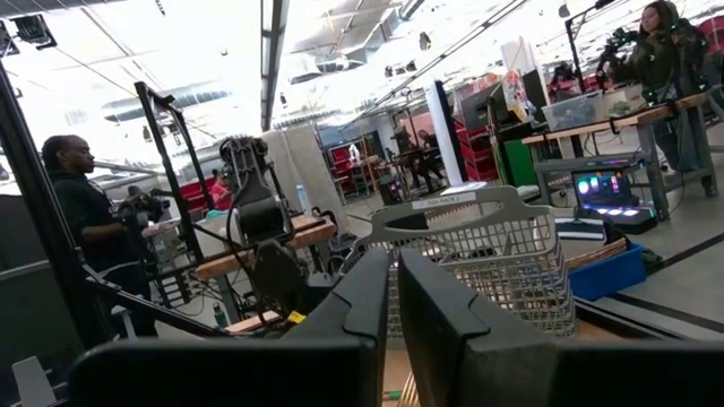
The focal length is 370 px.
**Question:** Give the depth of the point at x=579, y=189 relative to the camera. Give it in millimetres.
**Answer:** about 3090 millimetres

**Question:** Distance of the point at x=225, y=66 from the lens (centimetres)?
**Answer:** about 504 centimetres

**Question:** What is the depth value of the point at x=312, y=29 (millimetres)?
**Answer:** about 5017 millimetres

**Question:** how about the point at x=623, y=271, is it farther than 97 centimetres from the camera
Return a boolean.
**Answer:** true

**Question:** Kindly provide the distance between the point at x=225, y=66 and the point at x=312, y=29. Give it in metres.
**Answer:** about 1.29 metres

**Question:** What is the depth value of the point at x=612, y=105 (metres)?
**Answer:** about 2.94 metres

